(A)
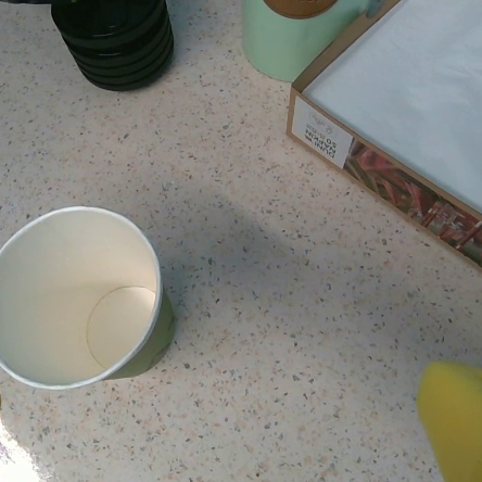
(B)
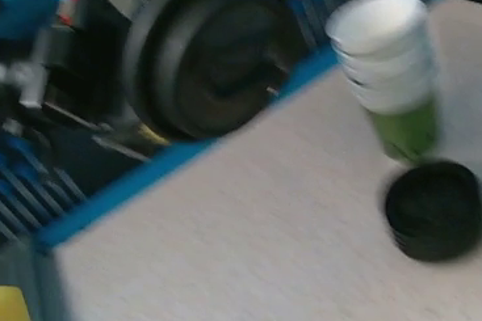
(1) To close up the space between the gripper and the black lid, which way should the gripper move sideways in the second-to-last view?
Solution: left
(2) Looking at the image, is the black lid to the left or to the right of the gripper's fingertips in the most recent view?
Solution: right
